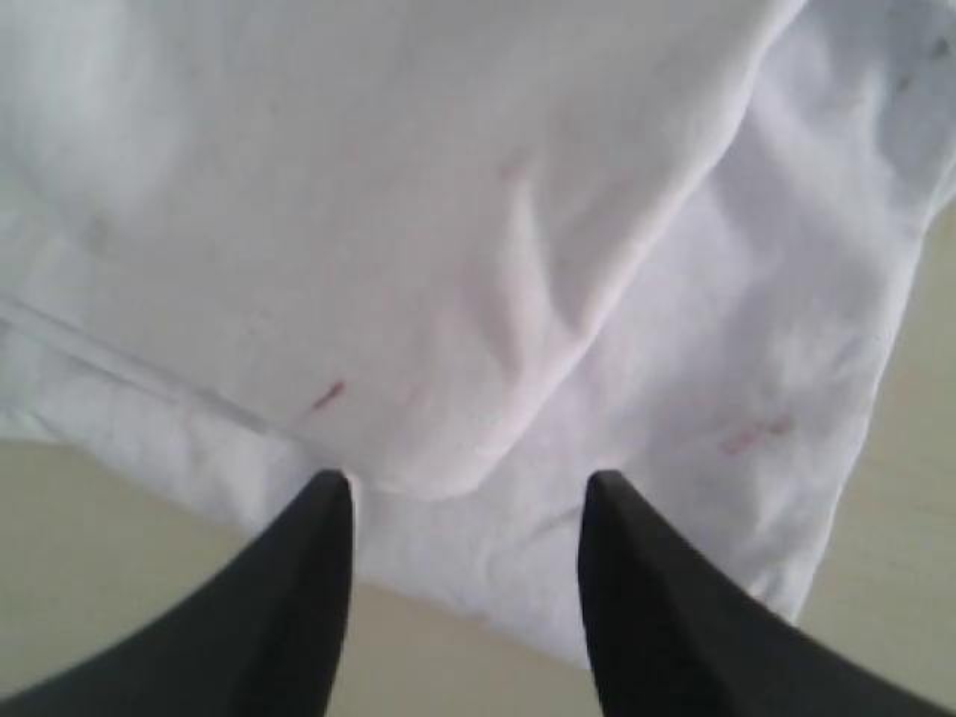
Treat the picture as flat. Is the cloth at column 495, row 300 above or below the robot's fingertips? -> Above.
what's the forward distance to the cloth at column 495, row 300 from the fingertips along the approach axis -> 0.070 meters.
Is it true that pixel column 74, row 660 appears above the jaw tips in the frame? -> No.
